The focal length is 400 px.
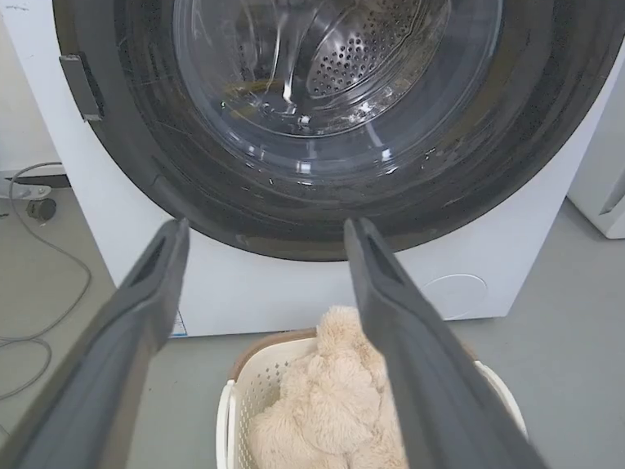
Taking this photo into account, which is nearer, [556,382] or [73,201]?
[556,382]

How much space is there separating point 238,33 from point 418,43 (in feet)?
0.618

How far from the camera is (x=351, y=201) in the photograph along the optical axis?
45.2cm

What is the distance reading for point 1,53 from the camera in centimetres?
77.6

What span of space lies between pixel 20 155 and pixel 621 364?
133.9 cm

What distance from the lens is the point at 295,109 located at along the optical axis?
0.443m

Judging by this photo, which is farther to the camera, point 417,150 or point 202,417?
point 202,417

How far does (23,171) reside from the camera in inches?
38.02

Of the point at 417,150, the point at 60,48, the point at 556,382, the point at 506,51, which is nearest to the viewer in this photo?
the point at 60,48

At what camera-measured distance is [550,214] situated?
0.536m

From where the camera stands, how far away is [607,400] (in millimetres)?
611

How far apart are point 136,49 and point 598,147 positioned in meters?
0.887

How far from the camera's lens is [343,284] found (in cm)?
59.2

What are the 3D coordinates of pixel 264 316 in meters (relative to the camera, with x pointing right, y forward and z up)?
(-0.078, 0.624, -0.128)

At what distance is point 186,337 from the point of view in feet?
2.149

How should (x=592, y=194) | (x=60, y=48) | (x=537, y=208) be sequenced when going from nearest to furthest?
(x=60, y=48) < (x=537, y=208) < (x=592, y=194)

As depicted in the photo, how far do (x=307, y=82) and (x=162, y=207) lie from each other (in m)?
0.212

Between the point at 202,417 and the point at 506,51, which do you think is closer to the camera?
the point at 506,51

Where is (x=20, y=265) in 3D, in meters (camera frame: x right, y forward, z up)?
(-0.646, 0.817, -0.071)

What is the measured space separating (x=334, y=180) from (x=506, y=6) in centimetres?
23.1

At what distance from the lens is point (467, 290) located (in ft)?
2.054

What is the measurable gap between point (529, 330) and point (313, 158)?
0.492 m

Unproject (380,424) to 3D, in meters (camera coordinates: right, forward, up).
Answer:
(0.072, 0.458, -0.209)
